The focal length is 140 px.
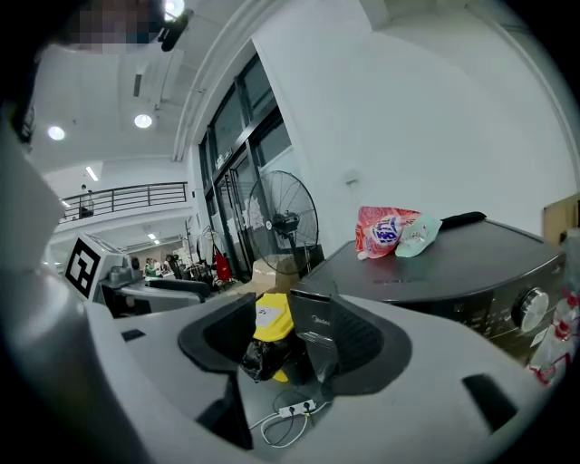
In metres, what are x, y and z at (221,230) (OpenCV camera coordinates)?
(-1.738, 0.077, 3.169)

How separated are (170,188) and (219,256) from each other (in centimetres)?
340.2

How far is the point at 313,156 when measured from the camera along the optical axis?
1.035m

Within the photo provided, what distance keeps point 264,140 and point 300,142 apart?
1217mm

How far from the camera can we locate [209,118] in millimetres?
2945

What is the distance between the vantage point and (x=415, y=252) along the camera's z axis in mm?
260

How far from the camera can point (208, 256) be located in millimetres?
2761

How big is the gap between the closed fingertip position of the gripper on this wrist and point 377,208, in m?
0.446

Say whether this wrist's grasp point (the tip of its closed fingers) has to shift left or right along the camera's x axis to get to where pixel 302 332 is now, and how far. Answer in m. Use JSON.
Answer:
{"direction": "right", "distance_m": 0.033}

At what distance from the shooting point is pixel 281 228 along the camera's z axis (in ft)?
3.345

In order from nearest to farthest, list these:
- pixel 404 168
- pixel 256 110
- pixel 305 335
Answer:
pixel 305 335, pixel 404 168, pixel 256 110

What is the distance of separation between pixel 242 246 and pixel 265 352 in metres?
2.181

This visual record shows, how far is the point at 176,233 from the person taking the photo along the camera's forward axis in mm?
3752

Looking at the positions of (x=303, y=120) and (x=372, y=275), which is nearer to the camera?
(x=372, y=275)

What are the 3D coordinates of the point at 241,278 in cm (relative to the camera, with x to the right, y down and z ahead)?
(-115.7, 118.6, 294.1)

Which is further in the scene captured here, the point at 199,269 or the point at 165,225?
the point at 165,225

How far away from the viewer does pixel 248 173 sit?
2.212 meters

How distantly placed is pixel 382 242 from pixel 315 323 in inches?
10.52

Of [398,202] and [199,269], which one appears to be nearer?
[398,202]

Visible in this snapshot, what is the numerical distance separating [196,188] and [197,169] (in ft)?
2.302

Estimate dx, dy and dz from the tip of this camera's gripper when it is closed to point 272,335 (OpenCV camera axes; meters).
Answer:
(-0.084, 0.460, 0.436)

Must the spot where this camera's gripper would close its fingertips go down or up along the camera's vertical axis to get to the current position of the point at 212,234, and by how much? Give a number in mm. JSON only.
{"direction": "down", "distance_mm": 104}

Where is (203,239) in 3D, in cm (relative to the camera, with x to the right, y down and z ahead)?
(-203.3, 28.2, 282.4)

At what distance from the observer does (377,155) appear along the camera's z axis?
0.735 meters

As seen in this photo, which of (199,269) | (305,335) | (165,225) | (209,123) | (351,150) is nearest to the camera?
(305,335)

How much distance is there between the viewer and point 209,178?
334.0cm

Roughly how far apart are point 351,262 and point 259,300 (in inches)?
30.04
